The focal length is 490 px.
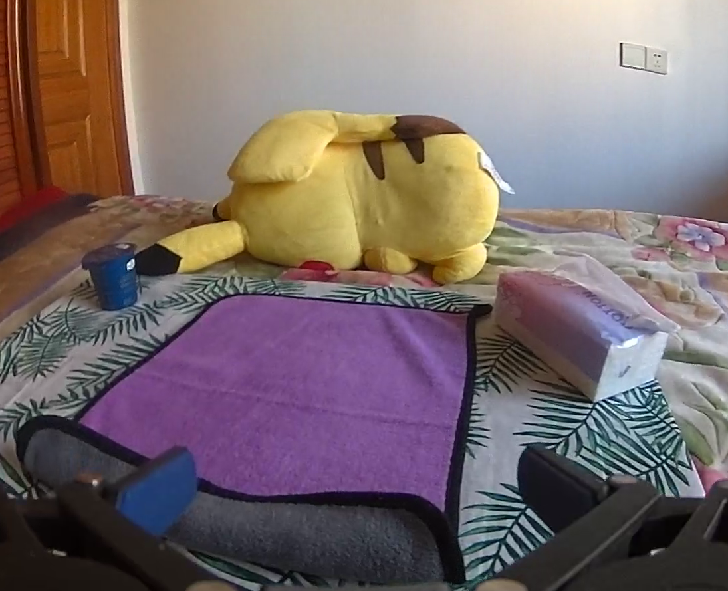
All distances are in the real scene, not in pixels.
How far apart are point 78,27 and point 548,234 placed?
1768 millimetres

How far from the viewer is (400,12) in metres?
1.45

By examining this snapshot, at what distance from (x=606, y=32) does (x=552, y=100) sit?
319 millimetres

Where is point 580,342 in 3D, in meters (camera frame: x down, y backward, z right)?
(0.036, -0.376, 0.178)

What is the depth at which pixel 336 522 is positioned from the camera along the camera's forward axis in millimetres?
236

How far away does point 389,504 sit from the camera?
0.788 ft

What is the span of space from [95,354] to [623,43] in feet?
5.49

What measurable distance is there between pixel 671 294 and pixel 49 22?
194.0 centimetres

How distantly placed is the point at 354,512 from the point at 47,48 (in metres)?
1.82

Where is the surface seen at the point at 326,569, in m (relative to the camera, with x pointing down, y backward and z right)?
(0.138, -0.221, -0.019)

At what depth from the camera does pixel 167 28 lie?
1635mm

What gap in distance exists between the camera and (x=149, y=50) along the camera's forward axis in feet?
5.54

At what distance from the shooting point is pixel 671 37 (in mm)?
1238

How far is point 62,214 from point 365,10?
3.865 feet

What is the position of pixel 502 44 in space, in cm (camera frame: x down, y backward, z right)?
(-82.7, -142.0, 45.1)

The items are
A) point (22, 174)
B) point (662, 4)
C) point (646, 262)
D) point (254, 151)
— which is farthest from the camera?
point (662, 4)

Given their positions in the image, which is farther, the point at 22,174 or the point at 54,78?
the point at 54,78

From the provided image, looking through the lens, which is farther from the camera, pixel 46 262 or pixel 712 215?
pixel 712 215

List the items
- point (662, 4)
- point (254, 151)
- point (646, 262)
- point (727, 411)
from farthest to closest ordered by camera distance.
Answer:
1. point (662, 4)
2. point (646, 262)
3. point (254, 151)
4. point (727, 411)

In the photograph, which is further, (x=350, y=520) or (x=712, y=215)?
(x=712, y=215)

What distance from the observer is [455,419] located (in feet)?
1.15

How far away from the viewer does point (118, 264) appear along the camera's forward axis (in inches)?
20.36

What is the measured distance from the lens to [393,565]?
0.21m
